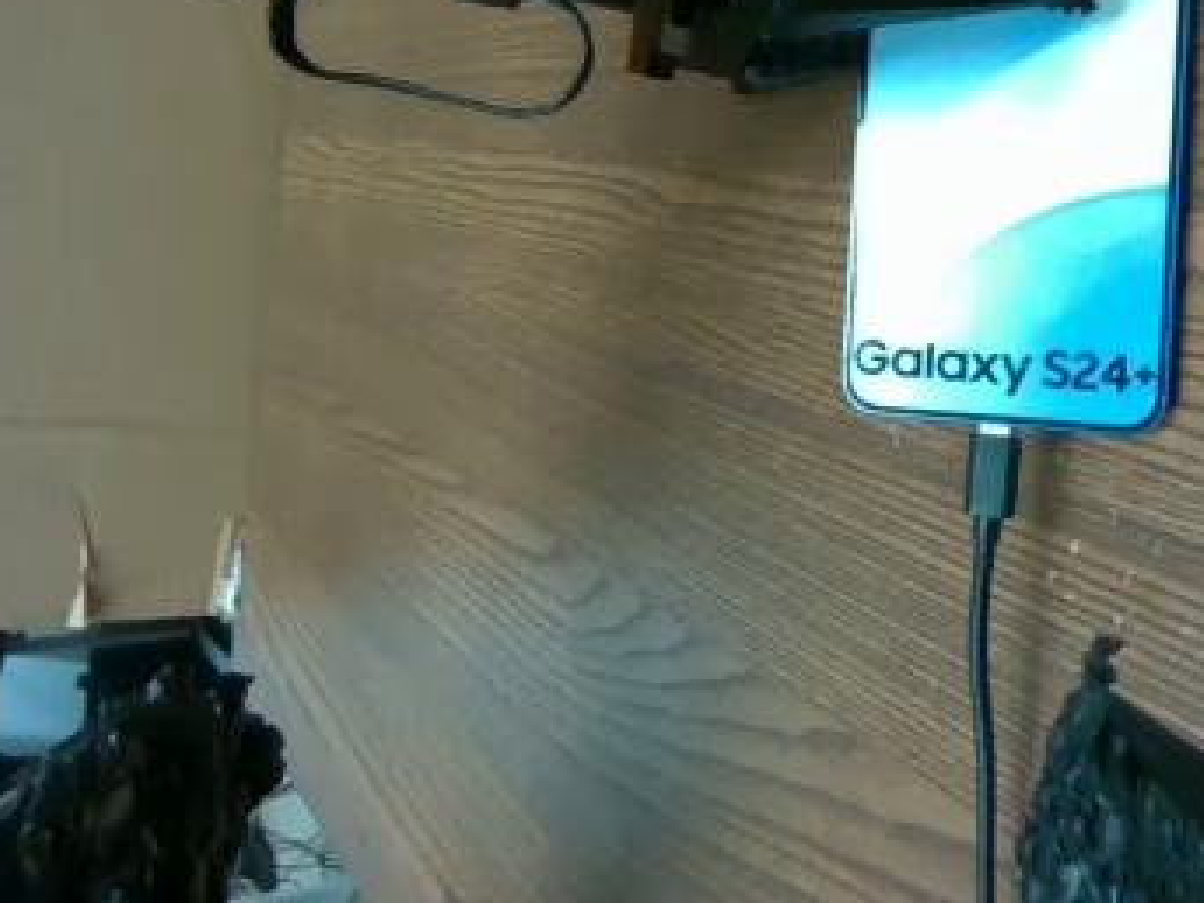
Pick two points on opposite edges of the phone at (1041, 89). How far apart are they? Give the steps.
Physical span ≈ 8.1 cm
Endpoints: (866, 80), (1187, 98)
Apparent span = √((1187 − 866)² + (98 − 80)²) = 322 px
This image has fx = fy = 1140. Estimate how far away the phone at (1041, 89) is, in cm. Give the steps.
Distance = focal length × physical span / apparent span = 1140 × 8.1 / 322 = 28.7 cm
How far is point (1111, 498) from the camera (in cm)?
27.6
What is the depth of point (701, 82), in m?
0.423
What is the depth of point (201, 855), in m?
0.085
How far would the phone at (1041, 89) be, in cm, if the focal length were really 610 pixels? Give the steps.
Distance = focal length × physical span / apparent span = 610 × 8.1 / 322 = 15.3 cm
